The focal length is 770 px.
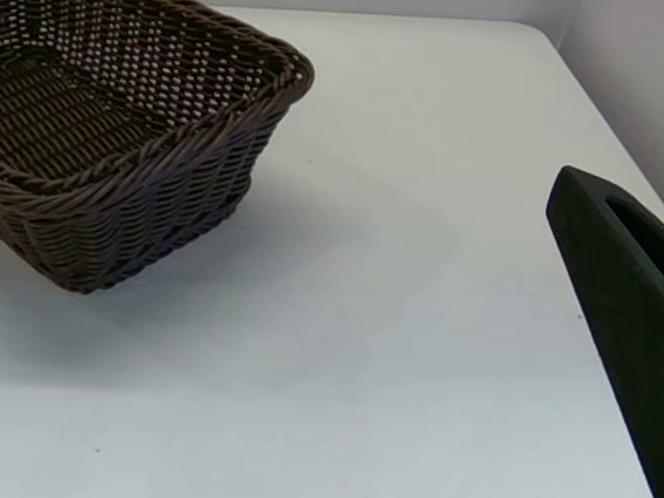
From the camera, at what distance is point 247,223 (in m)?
0.49

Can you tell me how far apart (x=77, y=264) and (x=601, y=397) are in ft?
0.92

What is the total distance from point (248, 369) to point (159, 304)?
64 mm

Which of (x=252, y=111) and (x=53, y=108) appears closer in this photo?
(x=252, y=111)

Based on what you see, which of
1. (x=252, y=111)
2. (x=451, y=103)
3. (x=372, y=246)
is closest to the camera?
(x=252, y=111)

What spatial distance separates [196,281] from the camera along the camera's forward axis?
43.6 centimetres

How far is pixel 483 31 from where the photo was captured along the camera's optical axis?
31.03 inches

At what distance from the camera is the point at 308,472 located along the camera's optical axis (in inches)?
14.05

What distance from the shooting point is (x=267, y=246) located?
0.47 meters

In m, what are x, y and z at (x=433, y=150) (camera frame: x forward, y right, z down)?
(0.595, 0.072, -0.072)

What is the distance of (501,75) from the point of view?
0.71 metres

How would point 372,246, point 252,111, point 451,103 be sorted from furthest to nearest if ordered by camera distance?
1. point 451,103
2. point 372,246
3. point 252,111

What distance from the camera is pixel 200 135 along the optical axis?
36.8 centimetres

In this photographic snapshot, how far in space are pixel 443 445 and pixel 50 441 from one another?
188 mm

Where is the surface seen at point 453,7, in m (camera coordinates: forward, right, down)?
(0.773, 0.115, -0.232)

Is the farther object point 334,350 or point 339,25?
point 339,25

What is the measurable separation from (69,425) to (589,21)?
62.7cm

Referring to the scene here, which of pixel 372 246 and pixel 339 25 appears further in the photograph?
pixel 339 25

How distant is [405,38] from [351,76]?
11.2 centimetres

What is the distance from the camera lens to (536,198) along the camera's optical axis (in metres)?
0.57

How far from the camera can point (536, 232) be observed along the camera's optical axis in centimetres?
53.8

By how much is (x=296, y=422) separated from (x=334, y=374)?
3.9 cm

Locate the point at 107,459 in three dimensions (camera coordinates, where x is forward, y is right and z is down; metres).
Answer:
(0.334, -0.101, 0.097)
